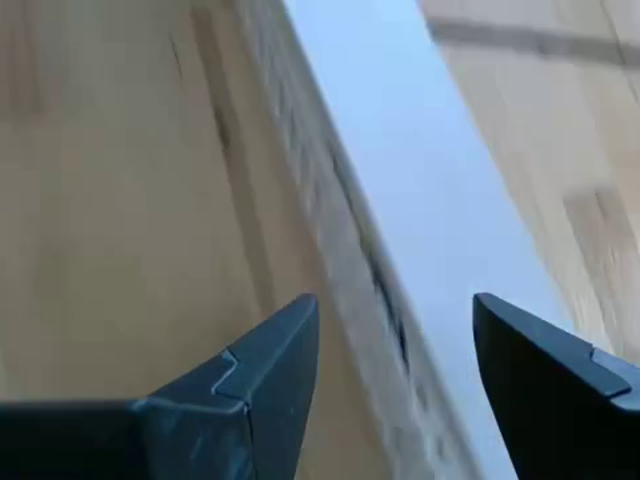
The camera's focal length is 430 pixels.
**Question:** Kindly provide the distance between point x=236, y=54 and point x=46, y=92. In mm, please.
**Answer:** 79 mm

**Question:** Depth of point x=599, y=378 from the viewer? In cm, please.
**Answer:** 6.0 cm

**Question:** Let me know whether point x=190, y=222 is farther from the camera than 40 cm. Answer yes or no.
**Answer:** No

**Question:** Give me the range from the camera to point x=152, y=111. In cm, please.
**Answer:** 19.1 cm

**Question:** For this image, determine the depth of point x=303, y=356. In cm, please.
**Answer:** 8.3 cm

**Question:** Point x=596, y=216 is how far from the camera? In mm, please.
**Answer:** 235 mm

